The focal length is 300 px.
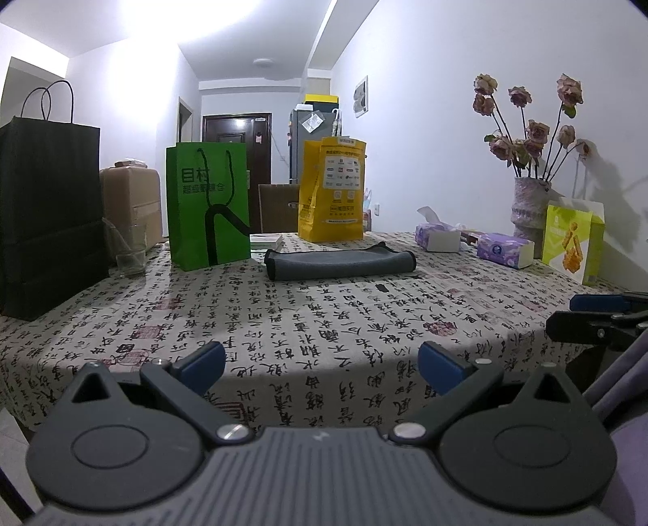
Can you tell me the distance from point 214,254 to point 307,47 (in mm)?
3720

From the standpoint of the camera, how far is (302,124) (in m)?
3.20

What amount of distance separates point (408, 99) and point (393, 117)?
0.839 ft

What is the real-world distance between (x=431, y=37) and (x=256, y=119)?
3.93 m

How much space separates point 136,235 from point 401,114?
1.80 m

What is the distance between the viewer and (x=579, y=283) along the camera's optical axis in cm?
52.0

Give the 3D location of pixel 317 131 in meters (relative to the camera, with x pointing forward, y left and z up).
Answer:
(3.240, 0.054, 1.598)

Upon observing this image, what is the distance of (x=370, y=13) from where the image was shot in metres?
1.97

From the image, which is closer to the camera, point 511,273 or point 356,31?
point 511,273

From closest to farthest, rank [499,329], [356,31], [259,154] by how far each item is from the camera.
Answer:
[499,329] < [356,31] < [259,154]

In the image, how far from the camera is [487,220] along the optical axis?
1118mm

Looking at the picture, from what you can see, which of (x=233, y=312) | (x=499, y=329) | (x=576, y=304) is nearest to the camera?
(x=576, y=304)

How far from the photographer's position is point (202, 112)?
14.160 ft

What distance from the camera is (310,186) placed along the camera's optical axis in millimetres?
885

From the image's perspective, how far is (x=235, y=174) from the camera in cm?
62.8

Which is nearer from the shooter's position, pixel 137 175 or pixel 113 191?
pixel 113 191

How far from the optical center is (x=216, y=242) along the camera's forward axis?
0.63 metres

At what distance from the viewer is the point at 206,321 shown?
0.38 m

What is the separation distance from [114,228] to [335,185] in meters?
0.58

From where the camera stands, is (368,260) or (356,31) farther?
(356,31)

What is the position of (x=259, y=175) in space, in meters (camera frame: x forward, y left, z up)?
(4.731, 1.033, 1.556)

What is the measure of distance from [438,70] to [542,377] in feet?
5.62

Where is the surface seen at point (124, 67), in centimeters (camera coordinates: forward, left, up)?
(216.7, 212.5, 218.1)
